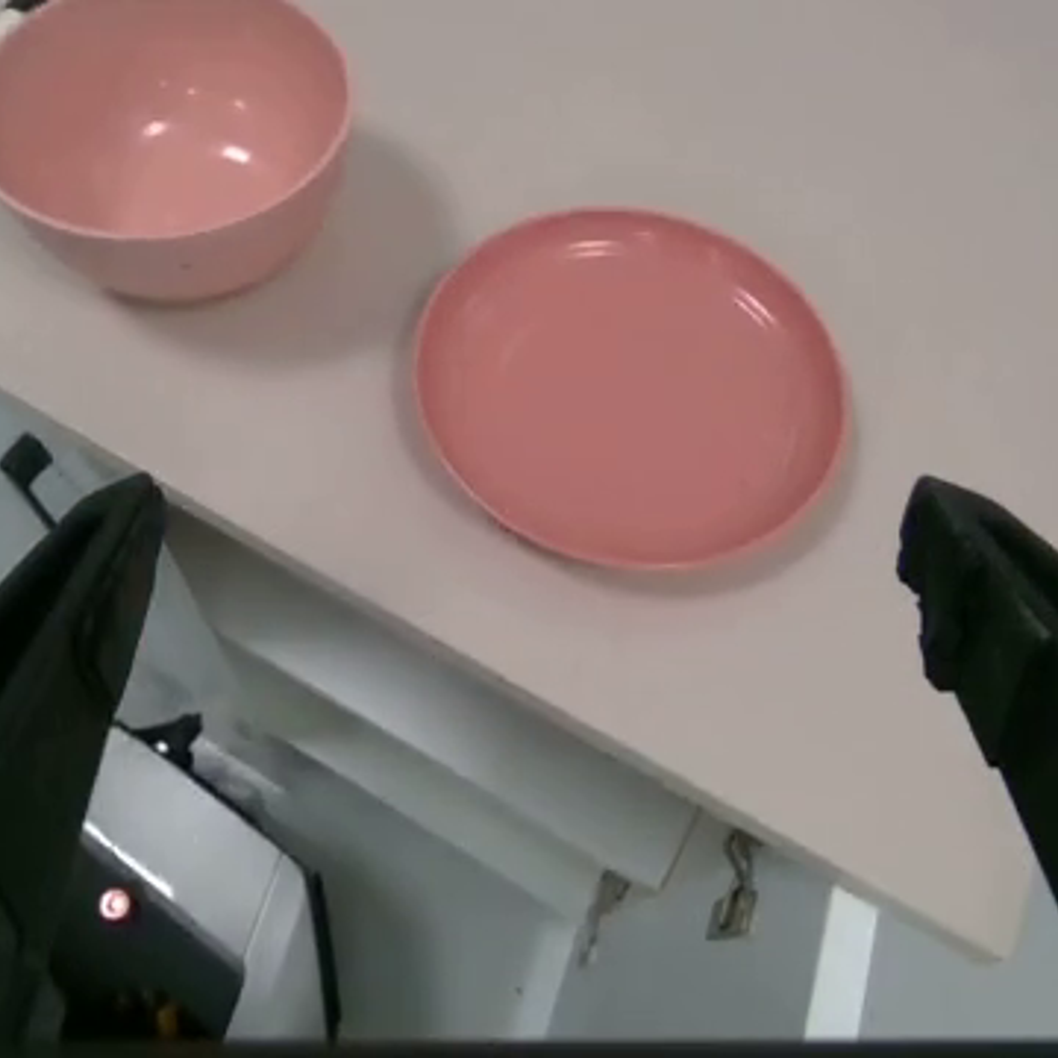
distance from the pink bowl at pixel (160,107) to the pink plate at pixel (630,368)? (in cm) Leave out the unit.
23.2
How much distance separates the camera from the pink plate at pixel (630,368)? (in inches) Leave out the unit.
15.7
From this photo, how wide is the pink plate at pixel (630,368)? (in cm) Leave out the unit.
16.6
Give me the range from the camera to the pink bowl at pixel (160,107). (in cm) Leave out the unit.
41.5
